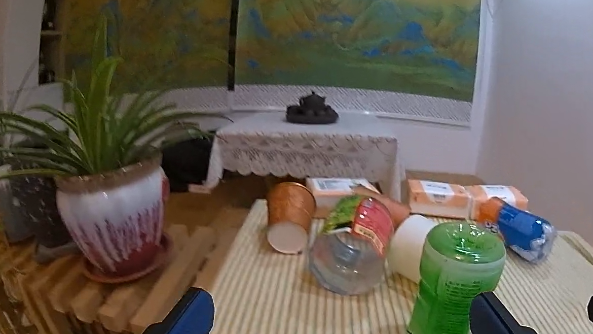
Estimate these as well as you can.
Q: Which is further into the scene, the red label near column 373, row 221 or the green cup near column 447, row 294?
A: the red label
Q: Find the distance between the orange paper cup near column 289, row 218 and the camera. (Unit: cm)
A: 38.9 centimetres
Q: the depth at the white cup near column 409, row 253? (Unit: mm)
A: 336 millimetres
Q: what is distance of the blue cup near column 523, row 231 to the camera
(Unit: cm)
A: 40.4 centimetres
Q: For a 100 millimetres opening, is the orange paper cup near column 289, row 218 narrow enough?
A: yes
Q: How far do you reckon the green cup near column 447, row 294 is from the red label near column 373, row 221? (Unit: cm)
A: 14.2 centimetres
